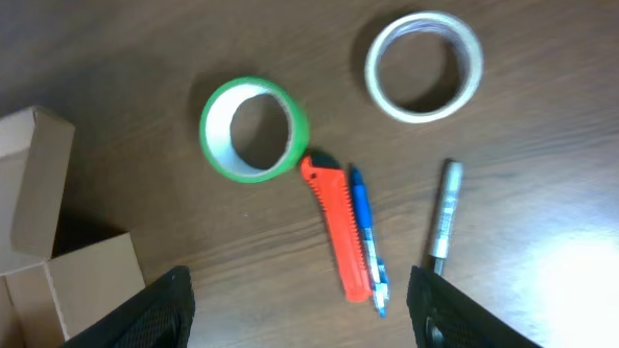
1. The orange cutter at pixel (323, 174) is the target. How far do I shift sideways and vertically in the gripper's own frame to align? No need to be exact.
1 inch right; 3 inches down
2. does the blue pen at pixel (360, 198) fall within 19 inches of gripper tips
yes
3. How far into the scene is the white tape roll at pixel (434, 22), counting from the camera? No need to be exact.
11 inches
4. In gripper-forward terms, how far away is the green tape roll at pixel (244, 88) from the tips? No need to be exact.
9 inches
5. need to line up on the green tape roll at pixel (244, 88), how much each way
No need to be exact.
2 inches left; 0 inches up
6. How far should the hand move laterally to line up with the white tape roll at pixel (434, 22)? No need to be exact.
4 inches right
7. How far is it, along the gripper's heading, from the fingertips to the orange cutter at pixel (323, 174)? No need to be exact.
8 inches
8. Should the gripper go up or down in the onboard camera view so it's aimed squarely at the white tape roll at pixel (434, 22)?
up
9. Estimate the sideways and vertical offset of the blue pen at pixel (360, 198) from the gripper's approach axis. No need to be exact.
2 inches right; 4 inches down
